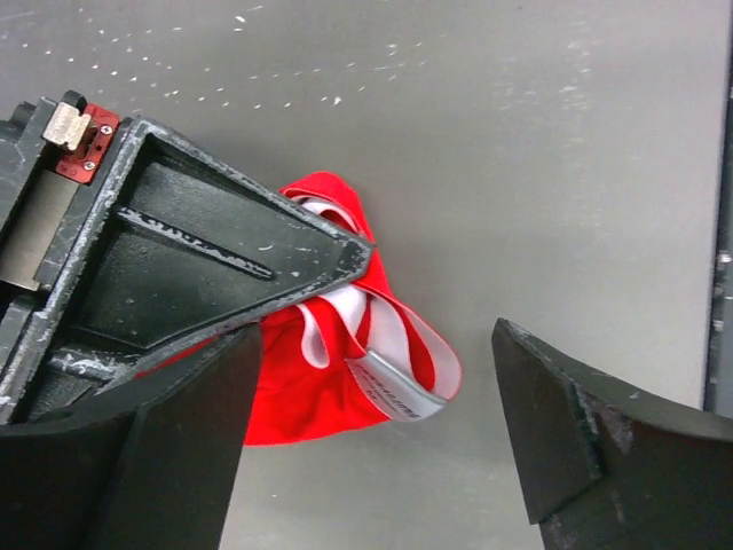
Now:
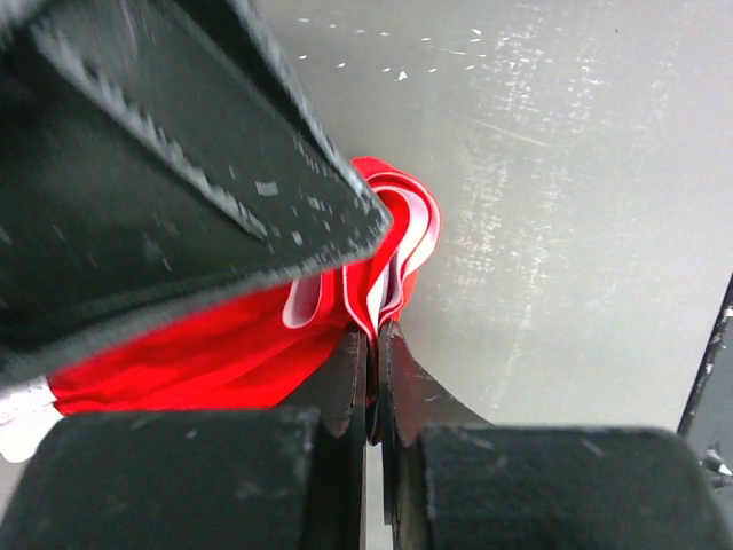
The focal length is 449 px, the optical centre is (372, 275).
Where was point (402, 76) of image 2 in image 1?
[337, 100]
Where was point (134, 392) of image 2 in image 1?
hidden
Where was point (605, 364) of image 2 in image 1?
[594, 337]
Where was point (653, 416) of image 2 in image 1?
[667, 390]
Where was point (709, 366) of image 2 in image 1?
[718, 323]
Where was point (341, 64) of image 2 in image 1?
[287, 104]
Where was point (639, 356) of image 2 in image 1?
[631, 323]
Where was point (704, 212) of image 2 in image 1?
[663, 156]
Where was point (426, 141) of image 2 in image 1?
[368, 151]
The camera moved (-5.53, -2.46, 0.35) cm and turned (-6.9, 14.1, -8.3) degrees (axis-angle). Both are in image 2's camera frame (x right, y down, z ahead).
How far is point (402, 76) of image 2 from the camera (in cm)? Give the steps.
In image 1: (337, 100)
Lens distortion: small
With the camera's turn undone = (337, 100) rotated by (6.9, -14.1, 8.3) degrees = (249, 12)
Disparity in x = 249 - 402 = -153 px
Pixels from centre = 249 - 372 = -123 px
Depth = (focal length × move right - pixels from centre × move ahead) / disparity = (449 × (-5.53) - (-123) × 0.35) / (-153) = (-2482.97 - (-43.05)) / (-153) = -2439.92 / (-153) = 15.9 cm
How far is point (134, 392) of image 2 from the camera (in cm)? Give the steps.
In image 1: hidden, so can't triangulate
Depth ≈ 15.9 cm
